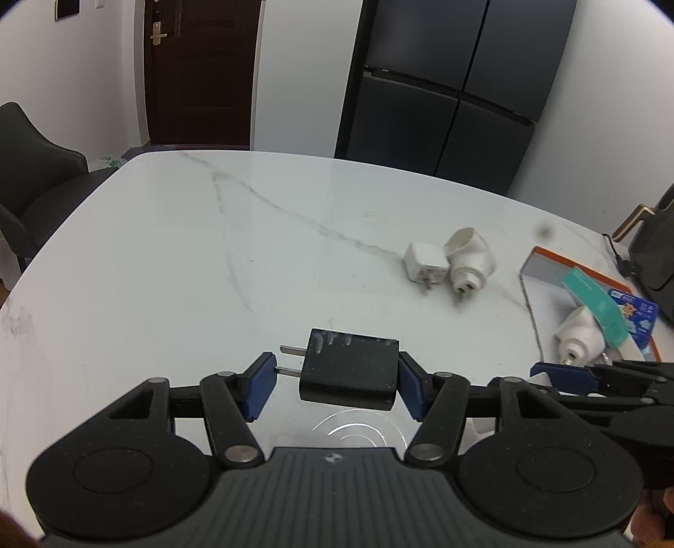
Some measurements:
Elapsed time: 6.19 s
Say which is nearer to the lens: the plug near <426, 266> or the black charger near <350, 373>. The black charger
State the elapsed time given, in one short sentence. The elapsed time is 6.19 s.
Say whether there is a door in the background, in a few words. Yes, there is.
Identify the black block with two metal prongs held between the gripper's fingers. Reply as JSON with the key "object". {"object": "plug adapter"}
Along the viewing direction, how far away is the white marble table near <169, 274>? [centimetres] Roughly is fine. 28cm
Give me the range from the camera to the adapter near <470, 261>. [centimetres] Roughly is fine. 31cm
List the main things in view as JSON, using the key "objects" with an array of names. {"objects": ["table", "black plug adapter", "white plug adapters", "box", "chair", "door", "dark cabinet or refrigerator", "robot gripper"]}
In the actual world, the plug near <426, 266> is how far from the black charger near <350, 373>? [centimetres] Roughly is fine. 21cm
